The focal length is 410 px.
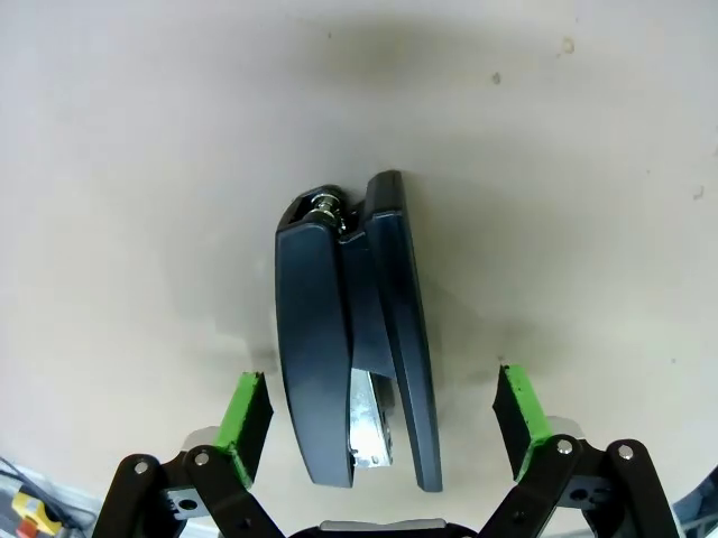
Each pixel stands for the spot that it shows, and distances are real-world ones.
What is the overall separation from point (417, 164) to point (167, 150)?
0.075 m

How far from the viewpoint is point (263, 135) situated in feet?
0.360

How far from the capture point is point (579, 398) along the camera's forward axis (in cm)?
16.6

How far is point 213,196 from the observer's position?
0.389 feet

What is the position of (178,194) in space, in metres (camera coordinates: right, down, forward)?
(-0.056, -0.026, 0.118)

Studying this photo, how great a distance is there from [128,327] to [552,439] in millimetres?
152

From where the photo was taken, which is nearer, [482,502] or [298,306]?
[298,306]

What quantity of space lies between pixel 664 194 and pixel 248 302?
0.155 m

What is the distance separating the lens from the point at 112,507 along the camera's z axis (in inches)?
2.78

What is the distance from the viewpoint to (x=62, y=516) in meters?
0.523

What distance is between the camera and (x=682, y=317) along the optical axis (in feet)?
0.476

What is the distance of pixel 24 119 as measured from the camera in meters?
0.100

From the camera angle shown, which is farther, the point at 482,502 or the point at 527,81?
the point at 482,502

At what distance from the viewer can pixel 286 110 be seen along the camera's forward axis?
0.106 m

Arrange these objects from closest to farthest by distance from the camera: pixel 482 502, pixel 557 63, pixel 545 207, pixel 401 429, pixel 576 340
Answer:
pixel 557 63 < pixel 545 207 < pixel 576 340 < pixel 401 429 < pixel 482 502

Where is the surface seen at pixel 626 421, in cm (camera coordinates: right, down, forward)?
(14.4, 7.8, 17.9)

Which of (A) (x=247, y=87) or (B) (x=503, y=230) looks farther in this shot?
(B) (x=503, y=230)

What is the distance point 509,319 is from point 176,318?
0.402ft

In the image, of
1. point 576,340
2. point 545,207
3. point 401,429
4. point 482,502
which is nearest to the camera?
point 545,207

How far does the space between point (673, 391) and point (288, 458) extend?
207 mm

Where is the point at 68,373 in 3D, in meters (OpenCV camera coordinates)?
(-0.139, 0.046, 0.157)

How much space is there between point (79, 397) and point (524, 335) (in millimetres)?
207

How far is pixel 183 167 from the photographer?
0.113 m
